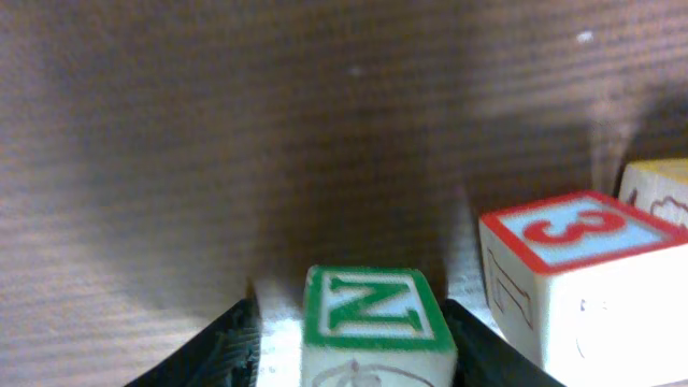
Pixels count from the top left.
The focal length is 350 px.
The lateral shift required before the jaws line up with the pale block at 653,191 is 70 mm right.
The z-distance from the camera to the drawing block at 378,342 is 68 mm.
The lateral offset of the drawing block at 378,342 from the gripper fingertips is 7 mm right.
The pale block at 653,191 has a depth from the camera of 78 mm.
